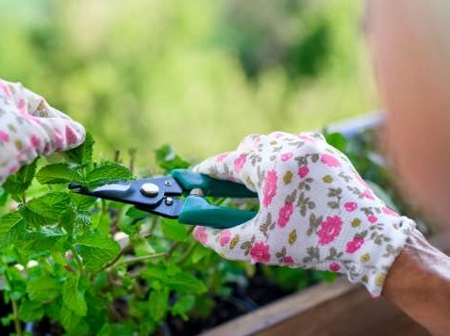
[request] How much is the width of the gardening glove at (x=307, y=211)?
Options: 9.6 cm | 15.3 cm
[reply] 9.6 cm
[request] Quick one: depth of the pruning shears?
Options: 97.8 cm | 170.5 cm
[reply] 97.8 cm
